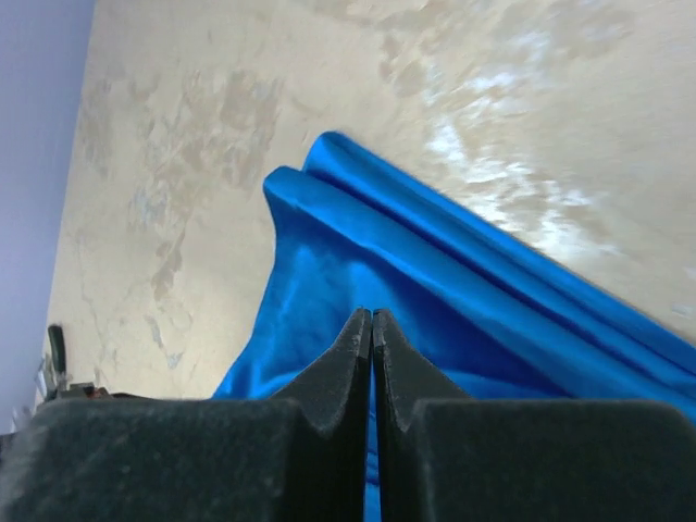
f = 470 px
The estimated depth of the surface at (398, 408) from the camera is 7.2 cm.
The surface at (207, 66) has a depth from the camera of 38.6 cm.
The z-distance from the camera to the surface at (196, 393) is 37.6 cm.
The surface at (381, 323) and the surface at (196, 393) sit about 29.3 cm from each other.
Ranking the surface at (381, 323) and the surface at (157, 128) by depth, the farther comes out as the surface at (157, 128).
